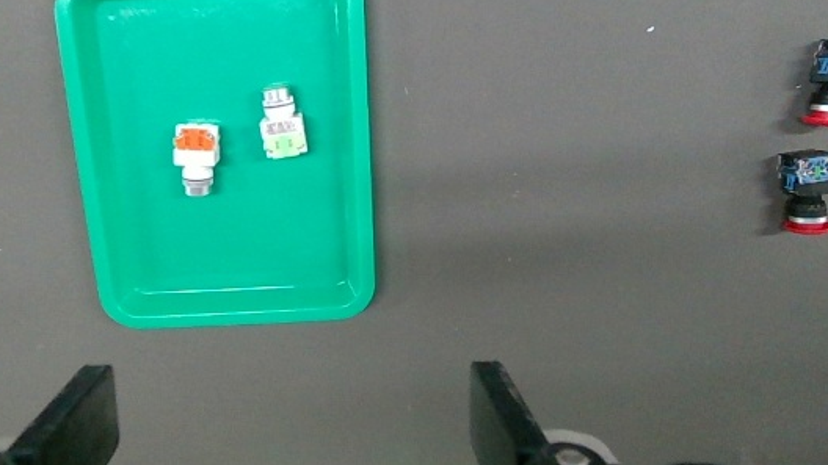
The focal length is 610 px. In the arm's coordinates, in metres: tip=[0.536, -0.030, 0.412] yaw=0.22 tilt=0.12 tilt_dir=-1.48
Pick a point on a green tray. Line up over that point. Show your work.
Green tray: pixel (300, 232)
Spot straight below the gripper: (329, 149)
Error right in the picture ≈ -0.030 m
Error up in the picture ≈ -0.082 m
Picture right, in the arm's axes = (cos(yaw), sin(yaw)) = (cos(0.22), sin(0.22)) = (0.976, 0.218)
Picture up, in the arm's axes = (-sin(yaw), cos(yaw)) = (-0.218, 0.976)
Move = error right * picture right + error up * picture up = -0.030 * (0.976, 0.218) + (-0.082) * (-0.218, 0.976) = (-0.011, -0.087) m
Target = tip + move = (0.536, -0.030) + (-0.011, -0.087) = (0.525, -0.117) m
Length of the move = sqrt((-0.011)^2 + (-0.087)^2) = 0.088 m
Lined up to begin with (within 0.02 m)? 0.088 >= 0.02, so no
